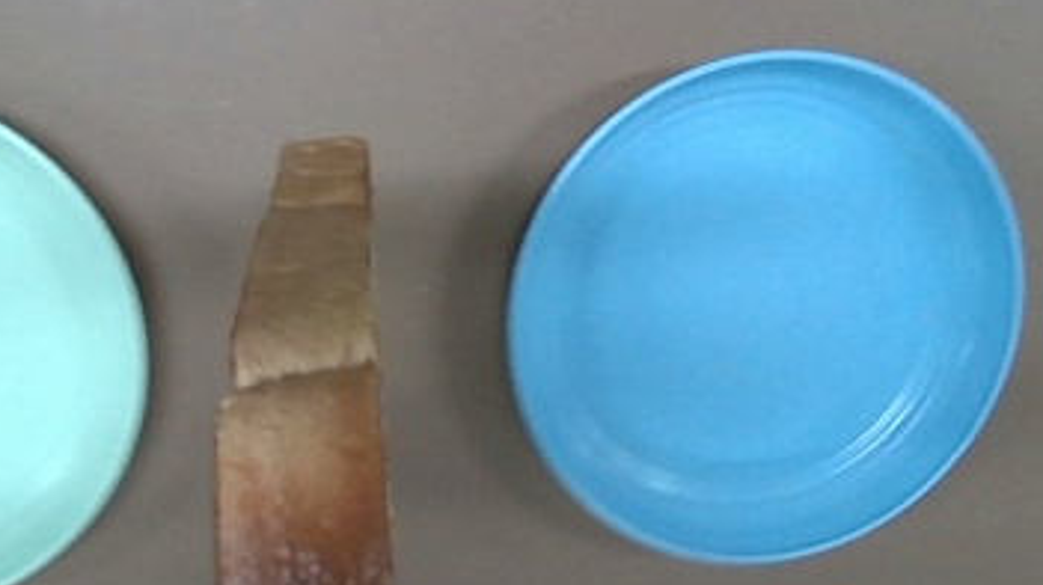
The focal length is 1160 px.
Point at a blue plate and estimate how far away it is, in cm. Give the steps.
Location: (765, 304)
Edges: (509, 307), (1023, 307)
Span in the image = 1023 − 509 = 514 px
True span ≈ 20.1 cm
Depth = focal length × true span / span in the image = 1160 × 20.1 / 514 = 45.4 cm
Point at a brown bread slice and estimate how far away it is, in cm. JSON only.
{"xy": [304, 455], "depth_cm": 12.1}
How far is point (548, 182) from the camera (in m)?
0.436
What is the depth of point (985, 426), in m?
0.474
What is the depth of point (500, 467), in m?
0.458
